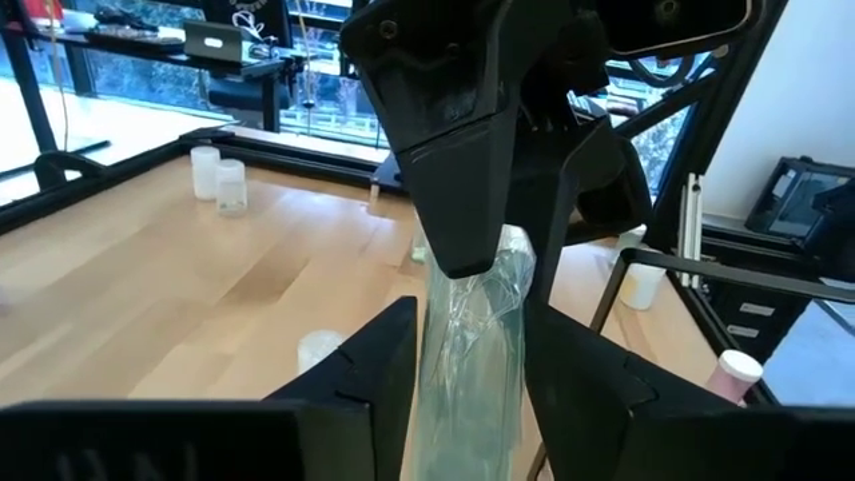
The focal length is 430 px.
**What is the current distance between the fingertips and the bottle located at 466,333, in cm? Digits only.**
1.3

